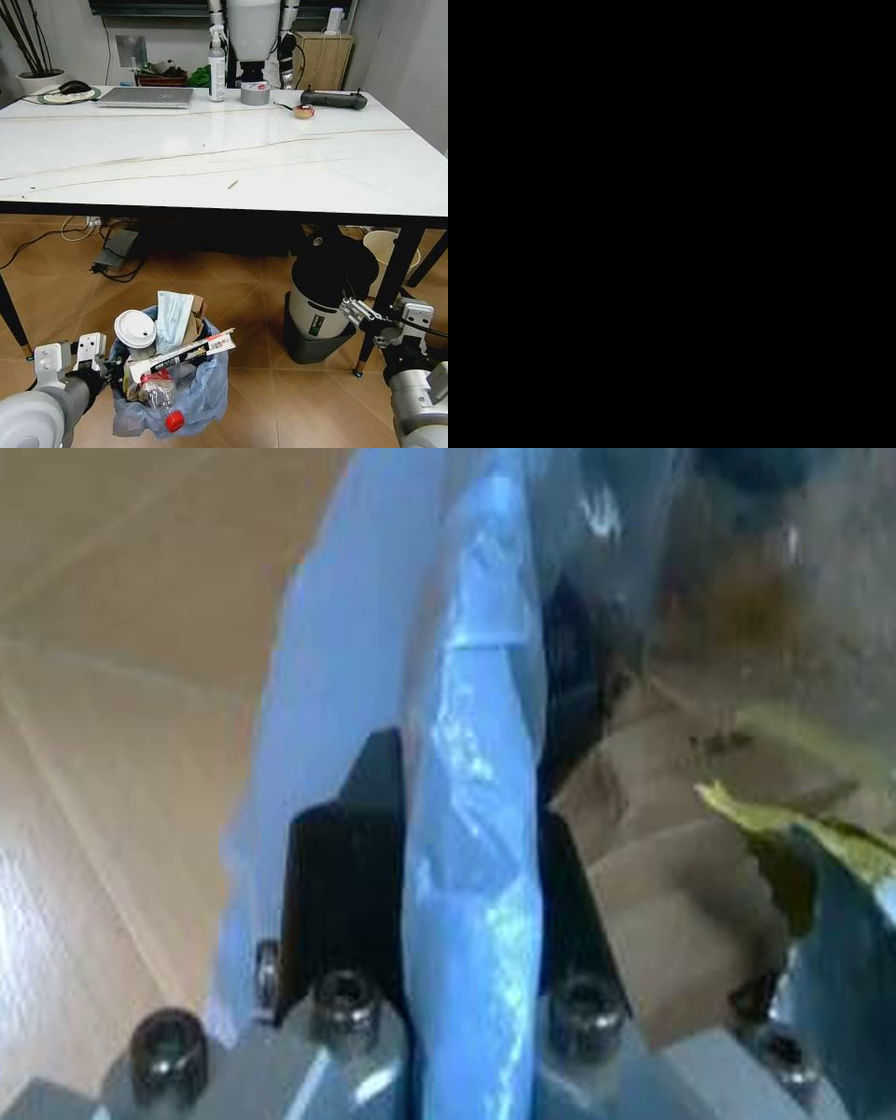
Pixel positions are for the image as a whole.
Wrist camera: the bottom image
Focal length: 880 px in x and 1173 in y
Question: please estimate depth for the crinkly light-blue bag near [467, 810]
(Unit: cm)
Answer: It's roughly 9.1 centimetres from the lens.

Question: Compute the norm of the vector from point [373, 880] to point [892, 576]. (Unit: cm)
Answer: Approximately 8.8 centimetres.

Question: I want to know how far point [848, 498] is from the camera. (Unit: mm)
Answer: Looks like 143 millimetres.

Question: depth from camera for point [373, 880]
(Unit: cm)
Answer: Somewhere near 10.5 centimetres.

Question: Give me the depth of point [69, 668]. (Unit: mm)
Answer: Somewhere near 547 millimetres.

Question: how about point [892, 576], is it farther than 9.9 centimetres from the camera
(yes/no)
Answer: yes

